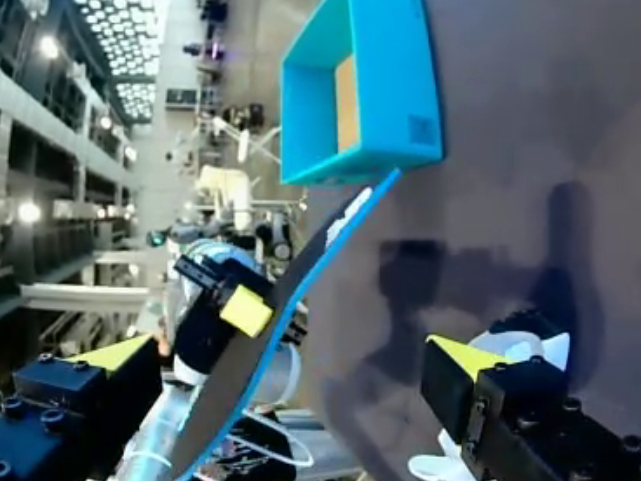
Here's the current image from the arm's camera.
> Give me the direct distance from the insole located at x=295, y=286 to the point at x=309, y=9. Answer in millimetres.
3690 mm
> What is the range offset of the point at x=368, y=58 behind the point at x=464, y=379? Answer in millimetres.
371 mm
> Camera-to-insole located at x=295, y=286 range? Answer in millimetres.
225 mm
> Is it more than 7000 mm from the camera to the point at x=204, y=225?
No
